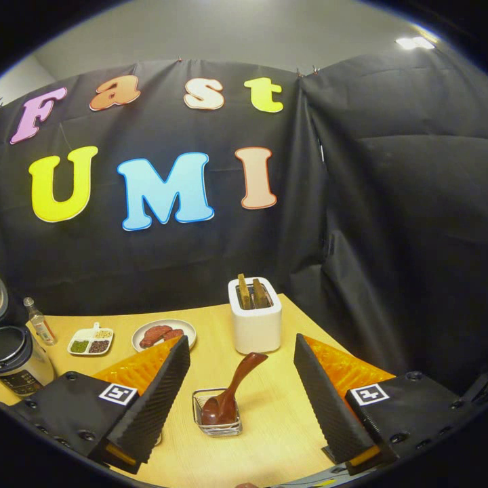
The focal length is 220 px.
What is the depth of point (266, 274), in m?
1.018
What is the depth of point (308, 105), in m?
1.001
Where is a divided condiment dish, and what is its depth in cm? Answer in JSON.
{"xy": [90, 342], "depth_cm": 51.1}
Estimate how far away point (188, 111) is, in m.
0.778
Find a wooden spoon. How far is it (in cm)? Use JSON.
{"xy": [236, 382], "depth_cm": 30.5}
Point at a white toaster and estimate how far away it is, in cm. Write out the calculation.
Position in the image: (256, 315)
Opposite edges: (231, 315), (281, 311)
Size in pixels = √((281 - 231)² + (315 - 311)²) = 50 px
Physical size ≈ 12.1 cm
Depth = focal length · physical size / size in pixels = 220 · 12.1 / 50 = 53.2 cm
